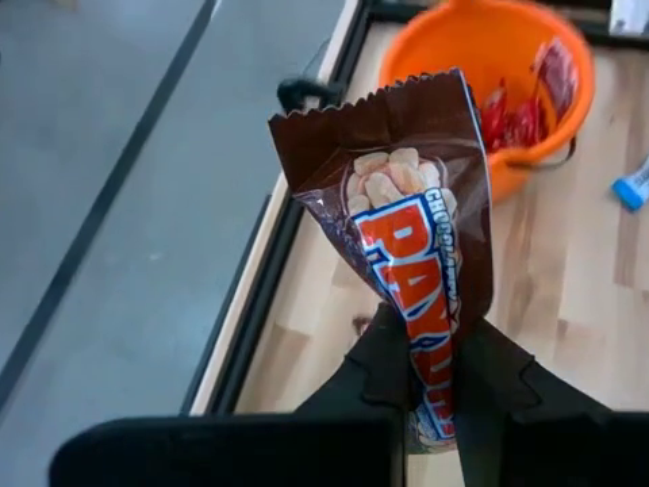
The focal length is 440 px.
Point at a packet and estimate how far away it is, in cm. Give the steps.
Location: (381, 156)
Endpoints: (366, 97), (453, 410)
Apparent span = sqrt((453 - 366)**2 + (410 - 97)**2) = 325 px
Actual span ~ 6.4 cm
Distance from the camera = focal length * actual span / apparent span = 440 * 6.4 / 325 = 8.7 cm
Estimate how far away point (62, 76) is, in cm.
177.9
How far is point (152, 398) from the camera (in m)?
1.262
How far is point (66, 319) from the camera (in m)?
1.396
